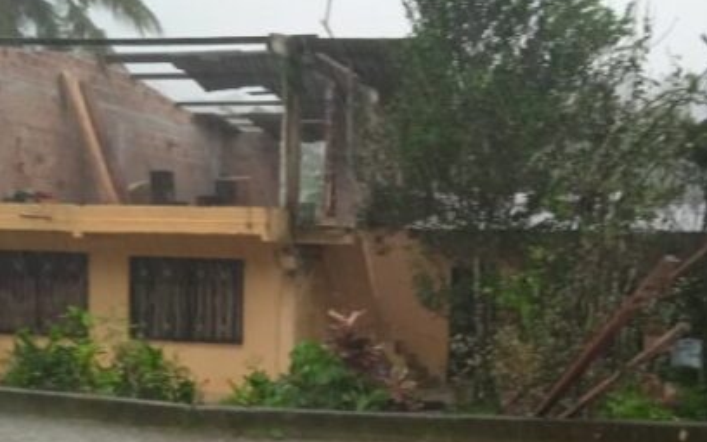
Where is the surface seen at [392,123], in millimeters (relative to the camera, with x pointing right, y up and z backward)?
(411, 1006, -11280)

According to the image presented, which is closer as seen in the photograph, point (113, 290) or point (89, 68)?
point (113, 290)

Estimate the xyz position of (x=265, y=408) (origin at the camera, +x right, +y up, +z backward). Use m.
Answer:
(-0.79, -1.72, -9.97)

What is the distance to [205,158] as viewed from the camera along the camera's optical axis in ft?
66.4

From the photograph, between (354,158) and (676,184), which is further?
(354,158)

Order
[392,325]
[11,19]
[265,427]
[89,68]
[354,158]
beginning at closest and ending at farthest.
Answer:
[265,427] → [354,158] → [392,325] → [89,68] → [11,19]

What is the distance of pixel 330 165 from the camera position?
13.9 m

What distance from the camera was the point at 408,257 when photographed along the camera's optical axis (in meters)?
12.8

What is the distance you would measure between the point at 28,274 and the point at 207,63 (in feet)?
12.6

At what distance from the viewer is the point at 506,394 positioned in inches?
384

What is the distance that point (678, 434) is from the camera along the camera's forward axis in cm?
823

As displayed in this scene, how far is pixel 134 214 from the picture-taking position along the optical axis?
13.9 meters

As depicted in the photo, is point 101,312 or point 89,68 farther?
point 89,68

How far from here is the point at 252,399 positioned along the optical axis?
432 inches

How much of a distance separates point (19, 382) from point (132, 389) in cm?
147

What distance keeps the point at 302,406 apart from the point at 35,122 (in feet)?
27.4

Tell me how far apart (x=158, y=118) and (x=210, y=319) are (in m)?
5.71

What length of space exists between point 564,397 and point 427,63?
12.2 ft

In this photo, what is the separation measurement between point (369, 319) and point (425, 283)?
3.18 meters

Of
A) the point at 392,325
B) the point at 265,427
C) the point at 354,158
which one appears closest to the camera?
the point at 265,427

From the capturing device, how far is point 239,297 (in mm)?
14059

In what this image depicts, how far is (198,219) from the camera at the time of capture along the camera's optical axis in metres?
13.5

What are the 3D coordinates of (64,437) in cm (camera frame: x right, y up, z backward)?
(-251, -190, -968)
